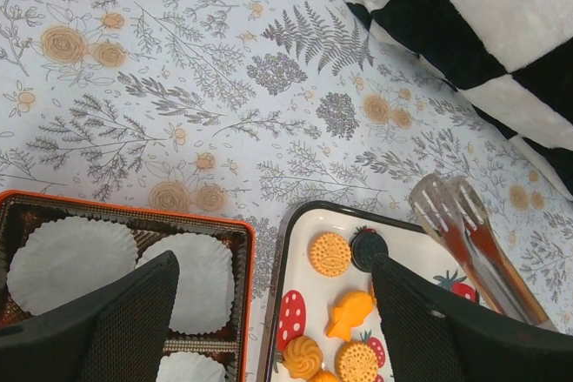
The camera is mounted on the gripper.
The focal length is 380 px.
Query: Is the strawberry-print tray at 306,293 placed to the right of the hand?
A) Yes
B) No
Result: A
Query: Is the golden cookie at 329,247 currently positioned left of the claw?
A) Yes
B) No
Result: B
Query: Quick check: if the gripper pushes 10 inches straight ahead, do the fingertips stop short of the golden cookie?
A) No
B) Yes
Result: A
